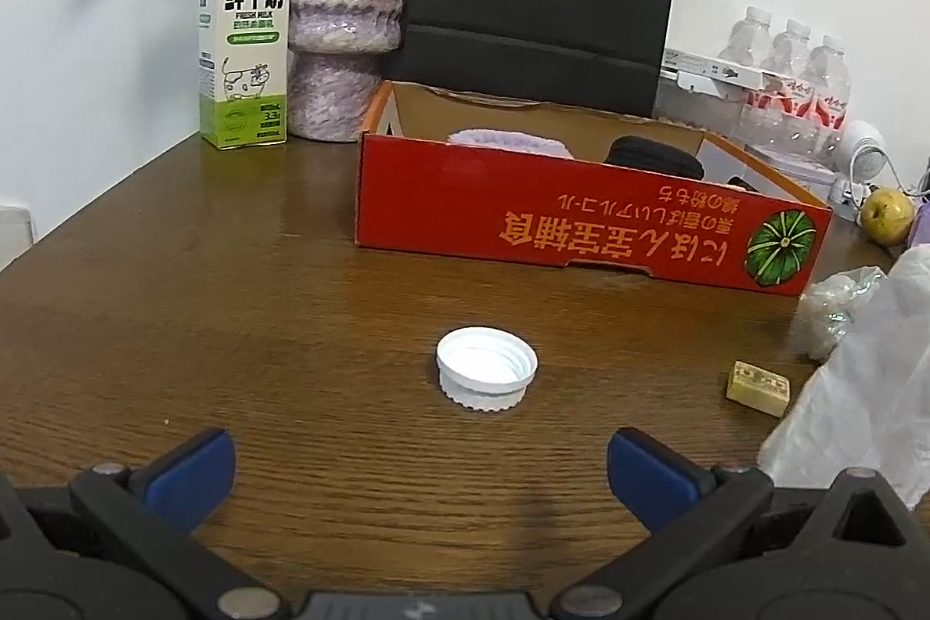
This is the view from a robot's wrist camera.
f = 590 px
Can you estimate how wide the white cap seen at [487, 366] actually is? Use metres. 0.041 m
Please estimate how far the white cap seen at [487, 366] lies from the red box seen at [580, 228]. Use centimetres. 14.8 cm
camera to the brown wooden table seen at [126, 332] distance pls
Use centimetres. 25.1 cm
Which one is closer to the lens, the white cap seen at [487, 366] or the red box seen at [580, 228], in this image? the white cap
